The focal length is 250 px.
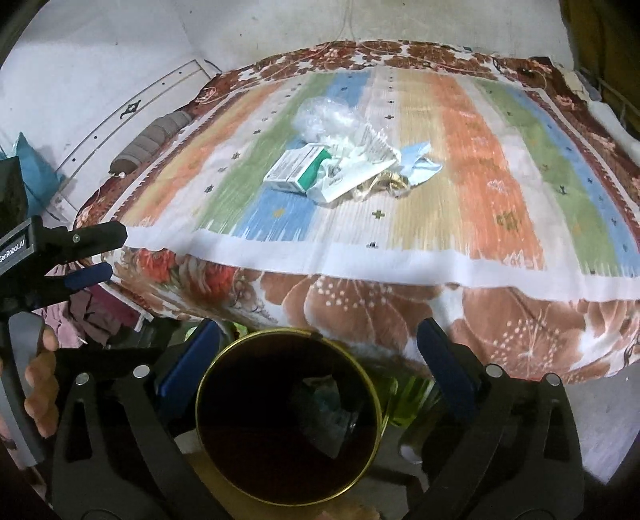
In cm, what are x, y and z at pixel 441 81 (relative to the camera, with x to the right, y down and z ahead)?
(39.9, -55.4, 57.7)

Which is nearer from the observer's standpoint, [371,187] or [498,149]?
[371,187]

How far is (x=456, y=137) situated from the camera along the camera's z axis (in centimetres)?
37.7

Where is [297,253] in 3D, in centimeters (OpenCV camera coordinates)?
(-2.5, 0.1, 29.6)

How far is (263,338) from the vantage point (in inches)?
12.31

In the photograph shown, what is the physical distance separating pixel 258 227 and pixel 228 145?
1.114ft

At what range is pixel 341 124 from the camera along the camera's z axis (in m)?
0.380

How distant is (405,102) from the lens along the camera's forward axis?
0.494m

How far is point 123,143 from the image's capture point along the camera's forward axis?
0.789 m

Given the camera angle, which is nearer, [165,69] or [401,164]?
[401,164]

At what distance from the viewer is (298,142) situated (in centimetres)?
46.8

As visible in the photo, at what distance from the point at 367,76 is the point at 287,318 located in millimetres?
791

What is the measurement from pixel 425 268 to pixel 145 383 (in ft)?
0.818

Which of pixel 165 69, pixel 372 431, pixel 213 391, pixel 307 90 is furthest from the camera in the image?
pixel 165 69

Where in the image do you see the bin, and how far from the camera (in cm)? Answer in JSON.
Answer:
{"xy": [369, 390], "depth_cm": 23.8}

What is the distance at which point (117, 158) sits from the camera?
2.314 feet

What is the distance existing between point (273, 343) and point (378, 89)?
68.0 centimetres

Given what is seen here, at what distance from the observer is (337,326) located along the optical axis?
26.9 centimetres
